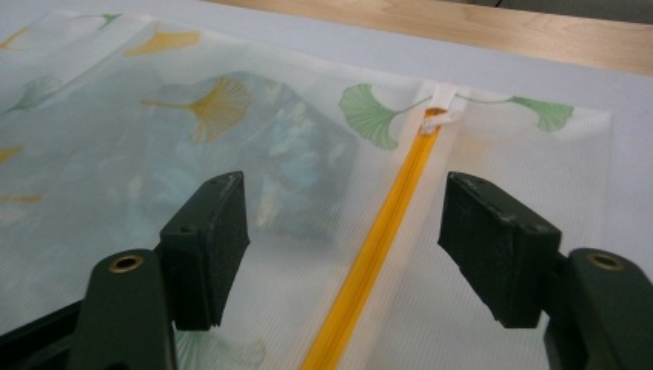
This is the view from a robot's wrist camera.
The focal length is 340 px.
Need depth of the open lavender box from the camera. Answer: open lavender box not found
